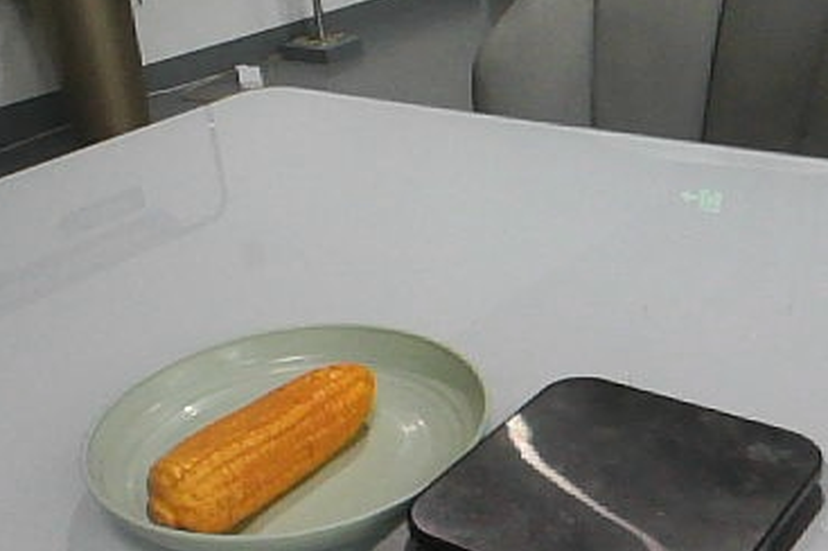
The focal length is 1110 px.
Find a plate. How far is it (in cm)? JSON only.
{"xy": [427, 418], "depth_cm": 57.4}
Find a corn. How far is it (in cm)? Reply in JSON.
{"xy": [226, 470], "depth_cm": 49.1}
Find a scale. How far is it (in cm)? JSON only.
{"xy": [617, 497], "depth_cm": 45.4}
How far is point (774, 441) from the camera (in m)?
0.482
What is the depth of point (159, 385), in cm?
59.6
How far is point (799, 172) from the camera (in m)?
0.877
